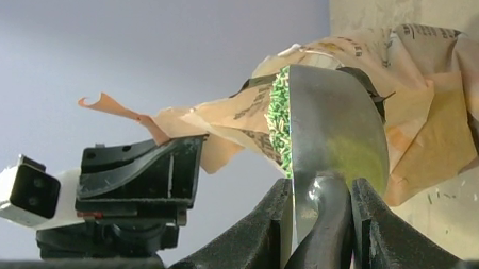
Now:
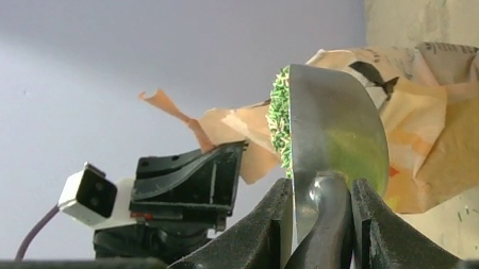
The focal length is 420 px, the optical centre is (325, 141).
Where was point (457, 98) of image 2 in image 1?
[437, 89]
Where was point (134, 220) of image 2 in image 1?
[82, 219]
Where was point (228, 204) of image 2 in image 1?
[188, 197]
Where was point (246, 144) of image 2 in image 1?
[206, 135]
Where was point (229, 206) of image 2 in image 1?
[189, 199]
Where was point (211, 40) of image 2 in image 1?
[160, 2]
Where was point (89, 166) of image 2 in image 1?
[25, 159]
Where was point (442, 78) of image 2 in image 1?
[422, 66]
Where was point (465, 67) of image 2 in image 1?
[446, 54]
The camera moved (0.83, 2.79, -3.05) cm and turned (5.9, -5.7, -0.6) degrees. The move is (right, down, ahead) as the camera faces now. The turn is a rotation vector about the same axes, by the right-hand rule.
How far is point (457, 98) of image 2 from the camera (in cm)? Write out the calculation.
Match in image 1: (437, 89)
Lens distortion: small
With the camera's turn undone = (437, 89) rotated by (-5.9, 5.7, 0.6) degrees = (482, 133)
Disparity in y = 133 - 98 = 35 px
Pixels from centre = 133 - 141 = -8 px
Depth = (focal length * move down - pixels from centre * move ahead) / disparity = (420 * 2.79 - (-8) * (-3.05)) / 35 = (1171.8 - 24.4) / 35 = 1147.4 / 35 = 32.8 cm
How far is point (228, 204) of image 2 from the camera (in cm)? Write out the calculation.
Match in image 1: (188, 197)
Lens distortion: small
With the camera's turn undone = (188, 197) rotated by (-5.9, 5.7, 0.6) degrees = (230, 238)
Disparity in y = 238 - 204 = 34 px
Pixels from centre = 238 - 141 = 97 px
Depth = (focal length * move down - pixels from centre * move ahead) / disparity = (420 * 2.79 - 97 * (-3.05)) / 34 = (1171.8 - (-295.85)) / 34 = 1467.65 / 34 = 43.2 cm
